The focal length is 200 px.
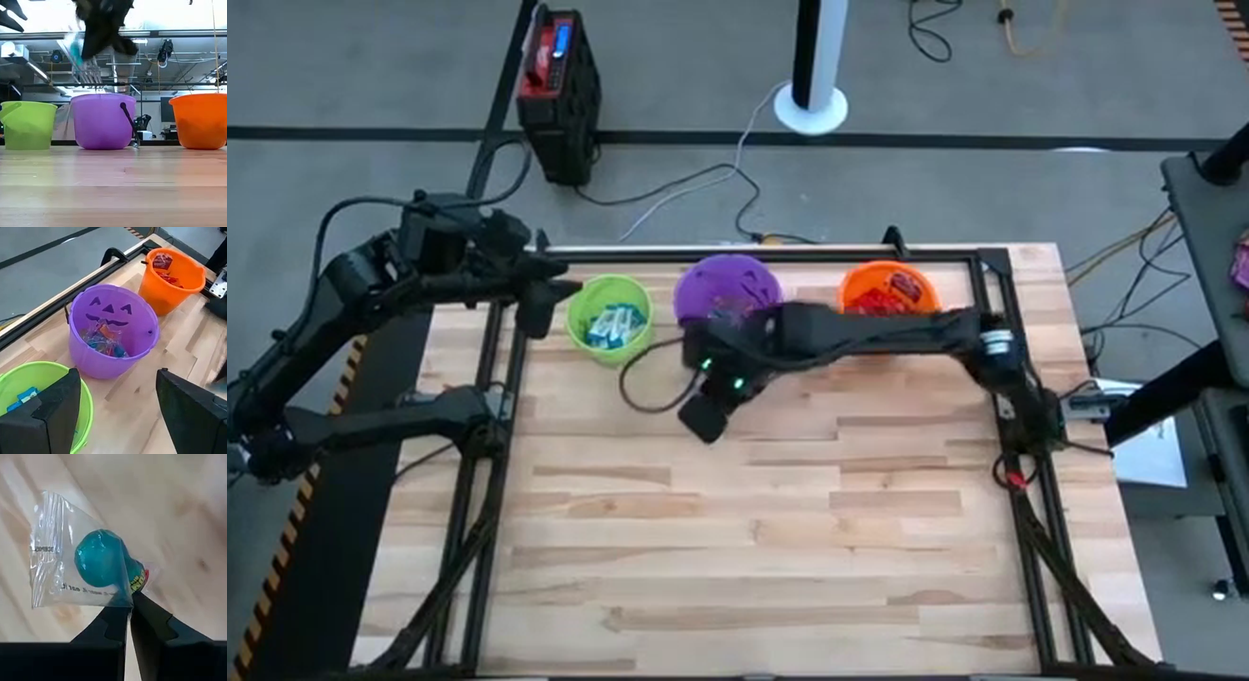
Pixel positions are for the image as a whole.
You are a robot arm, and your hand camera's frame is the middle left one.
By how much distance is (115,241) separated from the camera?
235.2 centimetres

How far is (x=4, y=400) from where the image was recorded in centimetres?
30.7

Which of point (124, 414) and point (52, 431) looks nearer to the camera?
point (52, 431)

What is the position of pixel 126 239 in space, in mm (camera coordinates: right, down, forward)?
(150, -1194, 2441)

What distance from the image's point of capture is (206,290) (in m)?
0.745

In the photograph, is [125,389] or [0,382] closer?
[0,382]

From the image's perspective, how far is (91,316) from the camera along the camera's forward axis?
0.479 metres

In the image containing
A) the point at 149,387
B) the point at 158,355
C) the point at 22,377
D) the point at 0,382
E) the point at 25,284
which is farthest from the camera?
the point at 25,284

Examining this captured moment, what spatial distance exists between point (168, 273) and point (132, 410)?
0.421 meters

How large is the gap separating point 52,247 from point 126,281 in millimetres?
1648

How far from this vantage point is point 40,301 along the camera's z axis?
157.4cm

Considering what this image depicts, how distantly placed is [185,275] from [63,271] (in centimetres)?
146.8

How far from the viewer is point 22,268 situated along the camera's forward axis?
1.723 metres

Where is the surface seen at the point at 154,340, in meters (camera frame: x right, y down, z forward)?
(0.074, 0.001, 0.380)

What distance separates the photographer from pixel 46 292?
164.7 cm

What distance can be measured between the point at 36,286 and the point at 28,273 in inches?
6.32

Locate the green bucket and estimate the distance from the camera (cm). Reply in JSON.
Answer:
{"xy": [10, 386], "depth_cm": 30.8}

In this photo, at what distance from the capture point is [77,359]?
404 mm
